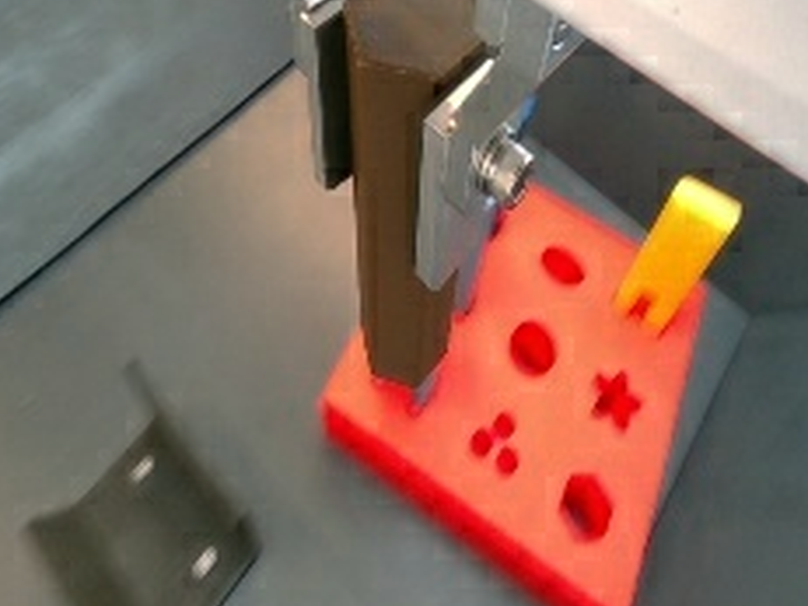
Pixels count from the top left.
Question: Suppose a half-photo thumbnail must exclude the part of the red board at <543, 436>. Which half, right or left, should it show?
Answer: left

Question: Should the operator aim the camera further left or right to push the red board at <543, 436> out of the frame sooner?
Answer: left

